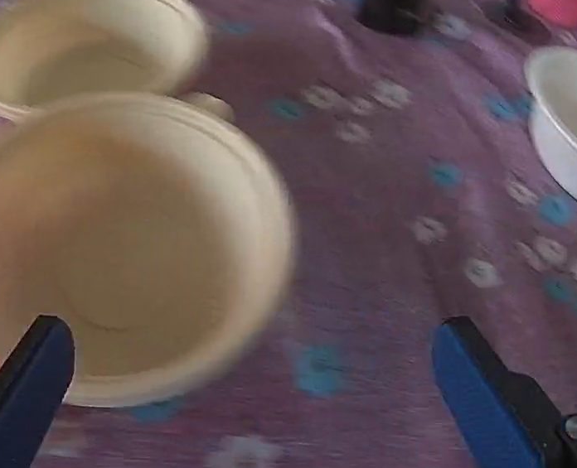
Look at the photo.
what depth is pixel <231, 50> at 35.1 cm
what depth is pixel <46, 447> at 17.7 cm
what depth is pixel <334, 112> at 32.7 cm
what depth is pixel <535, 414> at 7.9 cm
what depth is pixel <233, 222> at 22.8 cm
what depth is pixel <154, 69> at 32.1 cm
